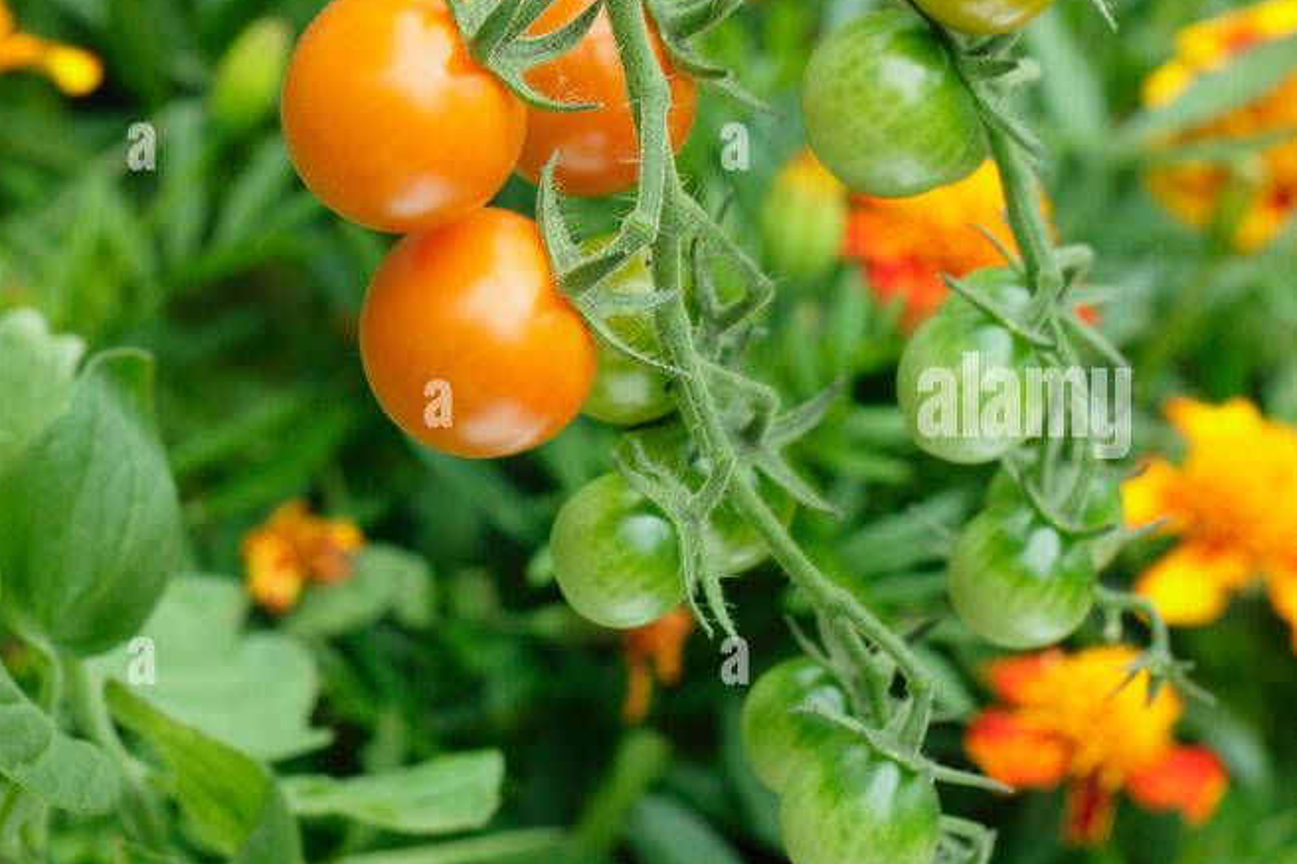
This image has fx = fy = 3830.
To pick up the green unripe tomato seen at 888,105, how wide is it across, in metres? Answer: 0.019
How far is the green unripe tomato seen at 888,105 from where the picture was taken, in metres? Answer: 0.378
